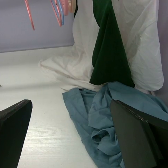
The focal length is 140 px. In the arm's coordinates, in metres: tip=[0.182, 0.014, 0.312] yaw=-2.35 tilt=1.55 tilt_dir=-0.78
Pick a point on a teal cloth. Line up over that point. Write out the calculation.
Teal cloth: at (99, 115)
Spot straight below the gripper: (84, 161)
Offset right in the image ≈ 0.056 m
Offset up in the image ≈ 0.114 m
Image right, in the arm's axes = (cos(yaw), sin(yaw)) = (cos(-2.35), sin(-2.35)) = (-0.703, -0.711)
Image up, in the arm's axes = (-sin(yaw), cos(yaw)) = (0.711, -0.703)
Move = offset right × image right + offset up × image up = 0.056 × (-0.703, -0.711) + 0.114 × (0.711, -0.703) = (0.042, -0.120) m
Target = tip + move = (0.182, 0.014) + (0.042, -0.120) = (0.224, -0.106) m
Length of the move = √(0.042² + (-0.120)²) = 0.127 m
Lined up to begin with (within 0.02 m)? 0.127 ≥ 0.02, so no
